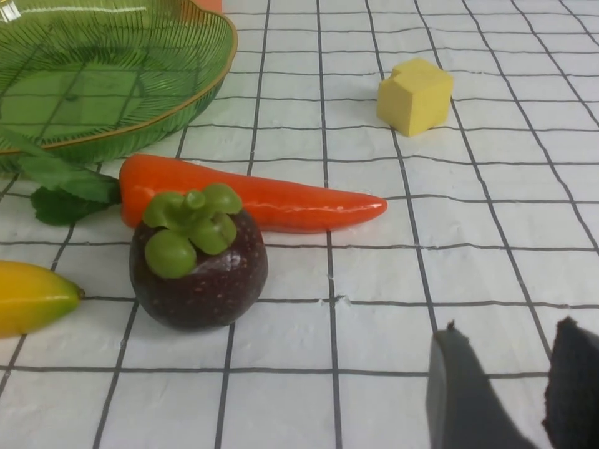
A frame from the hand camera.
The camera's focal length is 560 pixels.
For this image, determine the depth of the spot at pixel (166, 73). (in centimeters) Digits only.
46.7
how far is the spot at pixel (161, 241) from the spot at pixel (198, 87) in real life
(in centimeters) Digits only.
22.6
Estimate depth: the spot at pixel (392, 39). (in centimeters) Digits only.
51.9
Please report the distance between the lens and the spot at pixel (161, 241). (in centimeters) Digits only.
24.0
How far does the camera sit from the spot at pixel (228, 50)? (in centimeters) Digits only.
43.0
